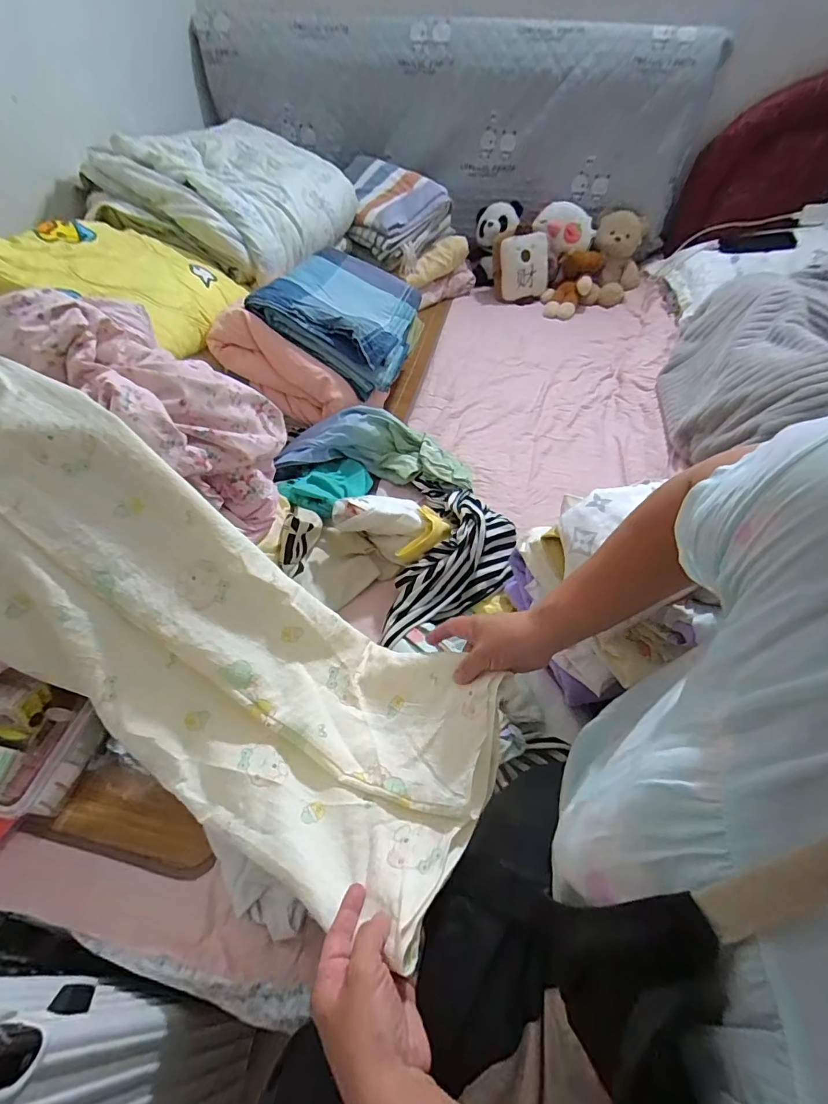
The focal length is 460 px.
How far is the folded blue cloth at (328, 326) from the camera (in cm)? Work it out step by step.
Edge pixels: (257, 288), (387, 391)
Actual size: about 34.7 cm
Size in pixels = sqrt((387 - 257)^2 + (391 - 288)^2) = 166 px
Depth = focal length * actual size / size in pixels = 460 * 34.7 / 166 = 96.2 cm
